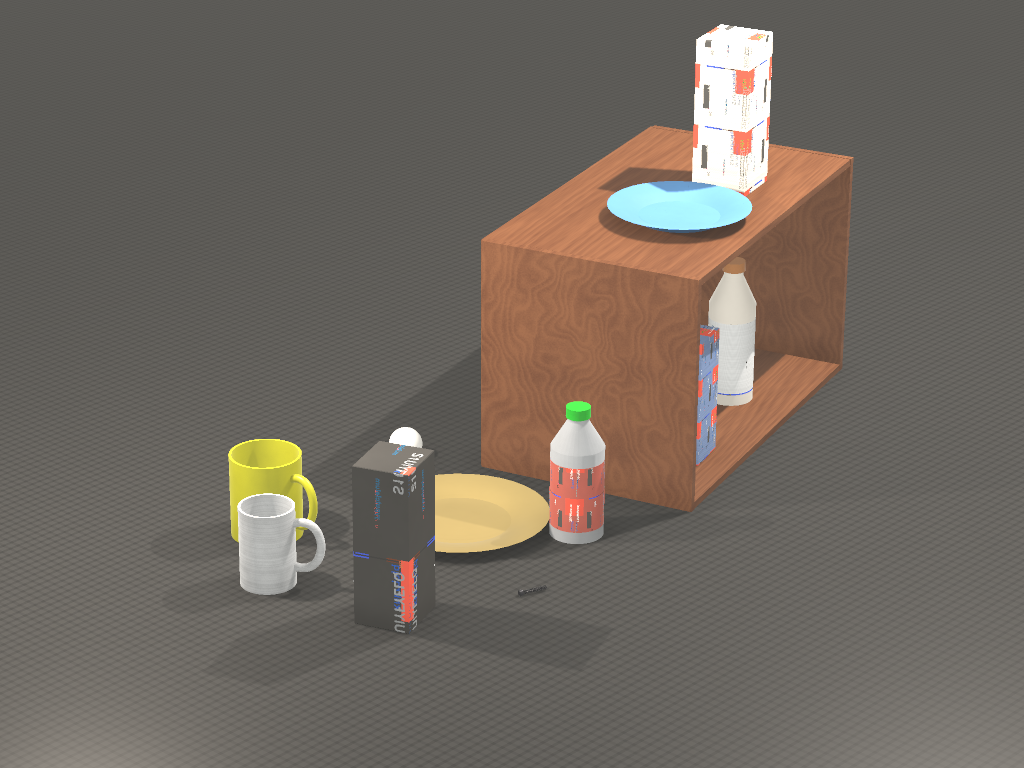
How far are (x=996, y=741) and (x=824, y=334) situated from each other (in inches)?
40.51

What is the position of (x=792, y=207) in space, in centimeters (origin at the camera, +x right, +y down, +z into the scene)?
(35.8, -22.5, 381.0)

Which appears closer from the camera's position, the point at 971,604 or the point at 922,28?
the point at 971,604

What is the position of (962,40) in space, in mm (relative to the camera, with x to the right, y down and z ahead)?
(840, -641, 5568)

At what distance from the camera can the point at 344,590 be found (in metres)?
3.481

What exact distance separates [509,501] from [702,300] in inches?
23.71

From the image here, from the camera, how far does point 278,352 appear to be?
13.608 ft

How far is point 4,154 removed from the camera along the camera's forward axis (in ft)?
16.163

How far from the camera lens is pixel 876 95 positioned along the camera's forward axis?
17.231ft

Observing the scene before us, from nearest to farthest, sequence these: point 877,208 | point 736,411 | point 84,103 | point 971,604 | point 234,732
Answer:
1. point 234,732
2. point 971,604
3. point 736,411
4. point 877,208
5. point 84,103

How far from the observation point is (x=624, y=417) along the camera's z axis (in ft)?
12.067

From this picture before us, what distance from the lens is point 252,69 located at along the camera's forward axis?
17.625 ft

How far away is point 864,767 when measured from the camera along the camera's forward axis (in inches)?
122.66

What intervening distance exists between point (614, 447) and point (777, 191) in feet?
1.390

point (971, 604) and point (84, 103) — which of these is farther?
point (84, 103)

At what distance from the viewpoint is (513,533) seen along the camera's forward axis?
3600 mm

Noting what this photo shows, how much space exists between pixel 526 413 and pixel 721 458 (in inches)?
10.39

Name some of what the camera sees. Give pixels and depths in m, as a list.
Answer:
- plate (485, 513): 3.666 m
- box (732, 108): 3.796 m
